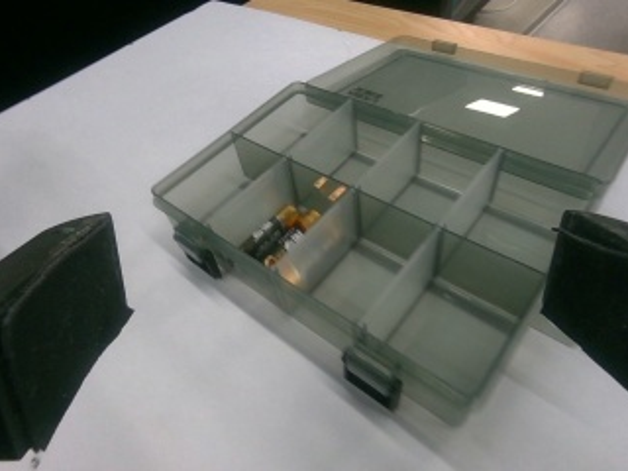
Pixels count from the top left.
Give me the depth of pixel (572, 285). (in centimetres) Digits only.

8.0

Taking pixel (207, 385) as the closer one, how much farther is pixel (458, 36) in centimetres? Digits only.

21.1

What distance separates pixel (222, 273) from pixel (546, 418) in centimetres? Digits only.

17.3

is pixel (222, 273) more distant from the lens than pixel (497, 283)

Yes

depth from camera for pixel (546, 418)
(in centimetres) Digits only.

17.7

